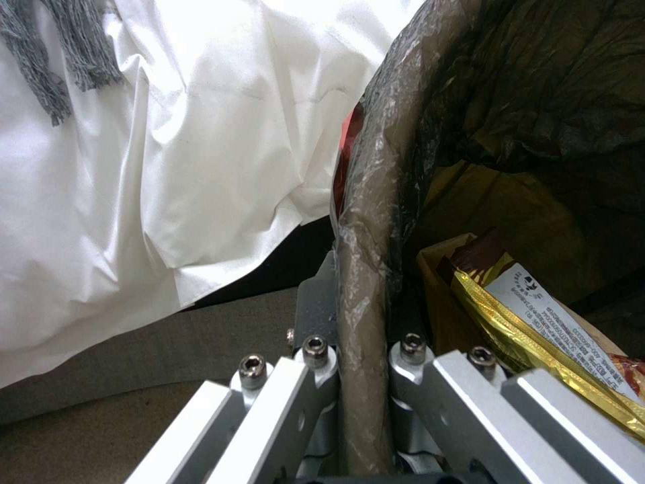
how far away is pixel [254, 25] from the camera in this shot
(Unit: mm)

261 millimetres.

how far away is pixel [207, 191] from the camera in this shot
(Unit: mm)

271 millimetres.

how far away is pixel [190, 62] from the camera in this shot
(Unit: mm)

251 millimetres.

how far away is pixel [148, 212] from the camera in this shot
(Unit: mm)

268 millimetres.

